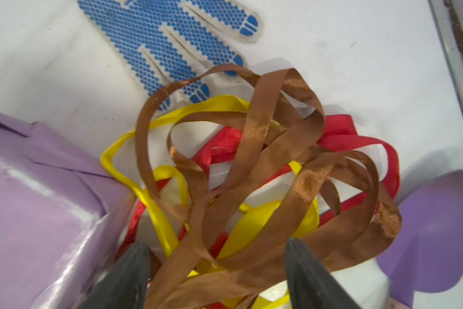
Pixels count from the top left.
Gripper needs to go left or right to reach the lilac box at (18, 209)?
Left
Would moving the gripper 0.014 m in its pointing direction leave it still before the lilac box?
Yes
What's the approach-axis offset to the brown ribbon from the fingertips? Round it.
0.05 m
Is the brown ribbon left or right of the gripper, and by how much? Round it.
Right: 0.11 m
